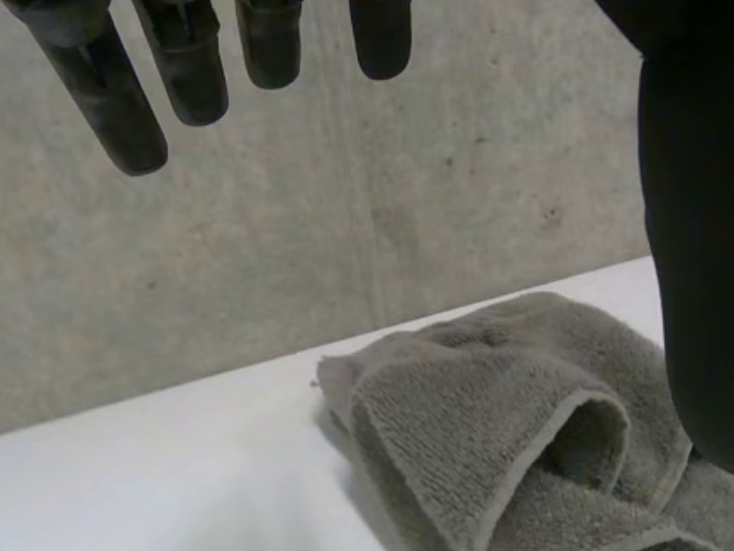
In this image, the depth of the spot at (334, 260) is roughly 66.9 cm.
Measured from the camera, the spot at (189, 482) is 47.0 cm away.
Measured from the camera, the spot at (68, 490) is 49.0 cm away.
